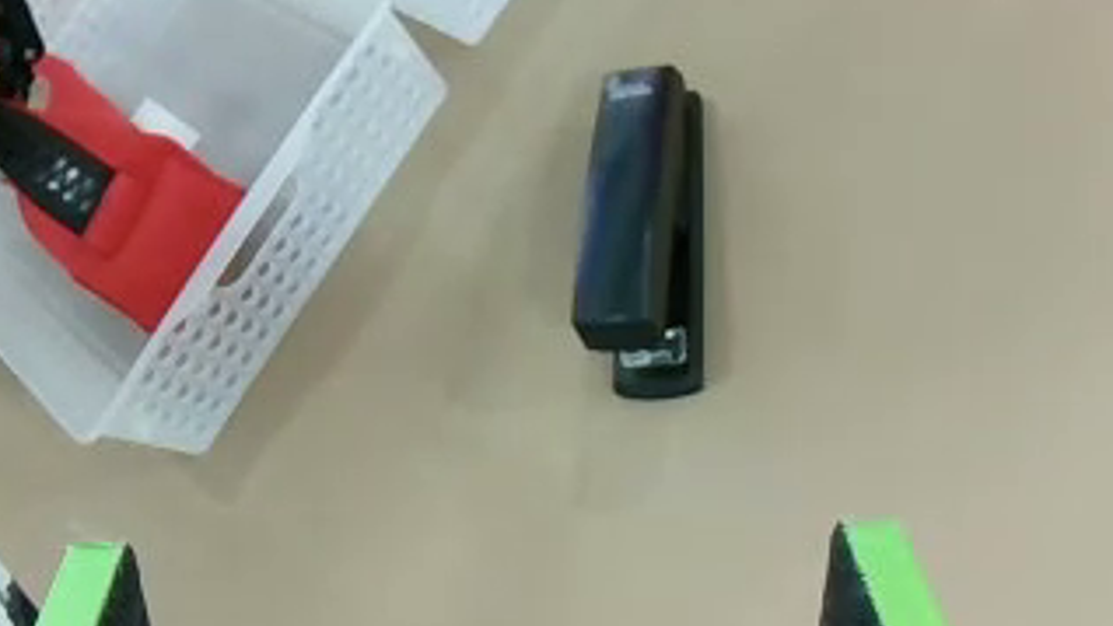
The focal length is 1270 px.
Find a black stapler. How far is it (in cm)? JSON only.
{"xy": [642, 274], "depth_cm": 41.2}
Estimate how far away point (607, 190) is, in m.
0.44
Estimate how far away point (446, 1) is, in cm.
51.6
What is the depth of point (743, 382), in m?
0.44
